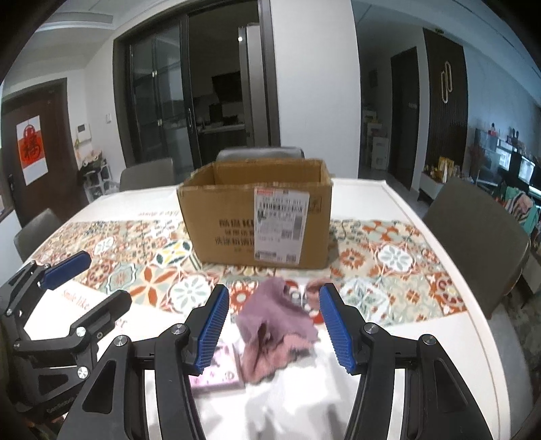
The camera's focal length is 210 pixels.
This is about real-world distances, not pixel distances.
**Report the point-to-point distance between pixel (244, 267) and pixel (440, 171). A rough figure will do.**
240 centimetres

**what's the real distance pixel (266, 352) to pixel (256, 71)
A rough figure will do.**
172 centimetres

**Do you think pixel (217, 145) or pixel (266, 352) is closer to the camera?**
pixel (266, 352)

